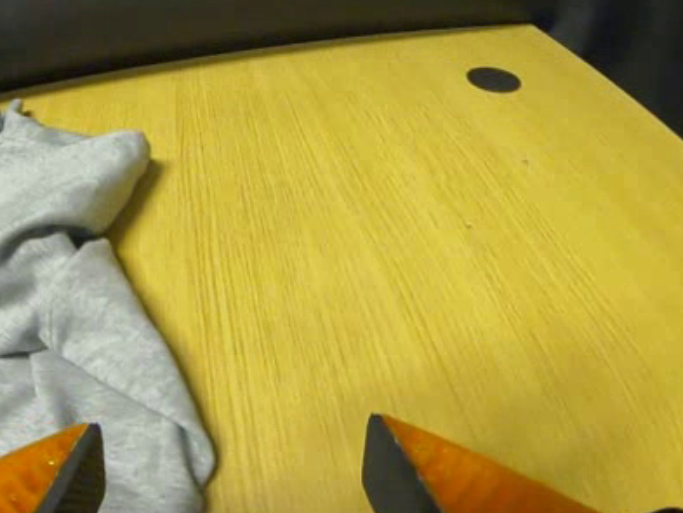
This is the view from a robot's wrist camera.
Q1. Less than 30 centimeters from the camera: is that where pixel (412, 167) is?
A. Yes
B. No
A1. B

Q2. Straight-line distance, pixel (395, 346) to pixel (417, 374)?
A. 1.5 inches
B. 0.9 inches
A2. B

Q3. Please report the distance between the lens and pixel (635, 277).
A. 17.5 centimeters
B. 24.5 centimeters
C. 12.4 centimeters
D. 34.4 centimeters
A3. D

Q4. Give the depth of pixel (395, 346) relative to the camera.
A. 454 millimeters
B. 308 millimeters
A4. B

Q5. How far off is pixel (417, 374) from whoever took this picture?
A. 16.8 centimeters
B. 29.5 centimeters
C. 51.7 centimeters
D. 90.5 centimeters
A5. B

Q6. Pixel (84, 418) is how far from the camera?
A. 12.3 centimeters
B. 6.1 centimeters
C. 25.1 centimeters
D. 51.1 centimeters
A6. C

